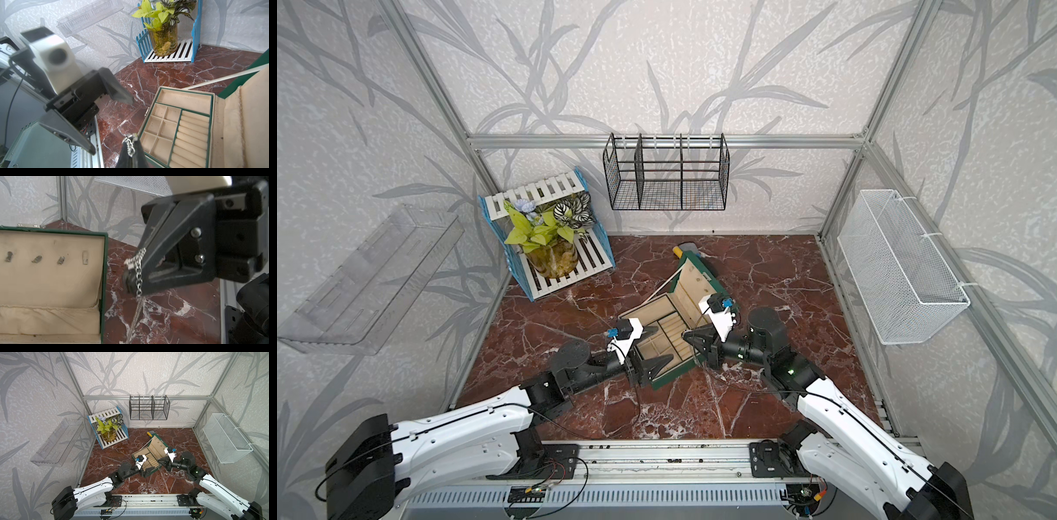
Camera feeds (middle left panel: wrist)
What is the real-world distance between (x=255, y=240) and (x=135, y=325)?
0.31 metres

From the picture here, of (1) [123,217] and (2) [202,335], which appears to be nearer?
(2) [202,335]

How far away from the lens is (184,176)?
0.15 m

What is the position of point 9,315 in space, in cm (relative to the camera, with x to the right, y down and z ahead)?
(-20.0, 8.2, 25.6)

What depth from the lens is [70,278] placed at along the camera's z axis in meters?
0.28

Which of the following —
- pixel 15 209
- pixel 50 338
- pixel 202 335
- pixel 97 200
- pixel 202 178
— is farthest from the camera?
pixel 97 200

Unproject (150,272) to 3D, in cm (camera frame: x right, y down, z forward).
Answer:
(1.0, 0.8, 12.4)

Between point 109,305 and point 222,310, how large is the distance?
30.2 cm

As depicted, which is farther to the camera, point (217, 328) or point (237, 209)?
point (217, 328)

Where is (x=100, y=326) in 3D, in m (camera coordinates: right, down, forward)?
(-0.059, 0.108, 0.298)

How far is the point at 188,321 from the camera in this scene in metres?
0.44

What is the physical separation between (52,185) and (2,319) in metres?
0.65

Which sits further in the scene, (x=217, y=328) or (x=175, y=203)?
(x=217, y=328)

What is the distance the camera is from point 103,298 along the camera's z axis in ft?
0.92

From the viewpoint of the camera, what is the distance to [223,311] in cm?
48.9

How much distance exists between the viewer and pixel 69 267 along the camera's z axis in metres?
0.27

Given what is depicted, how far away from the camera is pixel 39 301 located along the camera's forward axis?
0.889ft

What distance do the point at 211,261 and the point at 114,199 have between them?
64.3 centimetres

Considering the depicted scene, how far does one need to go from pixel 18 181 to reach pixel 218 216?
2.320ft

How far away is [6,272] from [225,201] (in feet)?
0.97

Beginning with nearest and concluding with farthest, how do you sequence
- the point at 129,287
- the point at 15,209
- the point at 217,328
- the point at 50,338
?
1. the point at 129,287
2. the point at 50,338
3. the point at 217,328
4. the point at 15,209

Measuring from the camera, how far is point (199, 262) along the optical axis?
0.481ft

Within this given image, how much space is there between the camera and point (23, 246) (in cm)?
24.9
